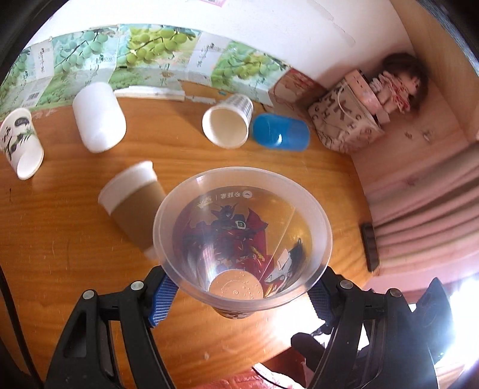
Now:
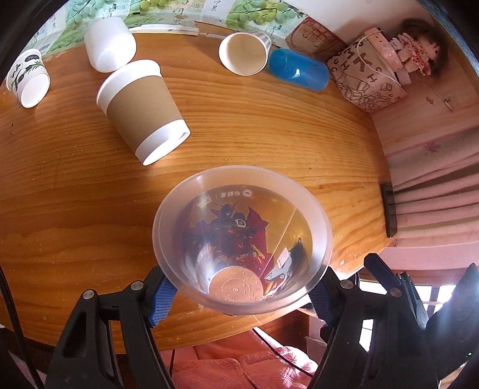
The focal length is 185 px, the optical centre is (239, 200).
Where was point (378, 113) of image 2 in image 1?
[358, 153]
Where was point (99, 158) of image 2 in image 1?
[106, 246]
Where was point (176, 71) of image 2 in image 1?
[165, 151]
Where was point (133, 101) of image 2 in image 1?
[135, 214]
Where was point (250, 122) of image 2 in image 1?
hidden
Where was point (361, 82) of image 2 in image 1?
[341, 131]
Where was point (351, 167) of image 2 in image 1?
[330, 220]
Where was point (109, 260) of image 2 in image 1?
hidden
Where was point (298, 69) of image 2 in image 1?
[280, 135]
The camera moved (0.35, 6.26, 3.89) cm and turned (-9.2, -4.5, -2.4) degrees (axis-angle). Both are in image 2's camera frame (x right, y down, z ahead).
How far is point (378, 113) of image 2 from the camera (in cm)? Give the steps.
Same point in image 1: (358, 153)
Lens distortion: too large to triangulate
Depth ≈ 42.8 cm
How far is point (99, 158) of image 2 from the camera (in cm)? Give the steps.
Same point in image 1: (106, 246)
Lens distortion: too large to triangulate
Depth ≈ 14.6 cm
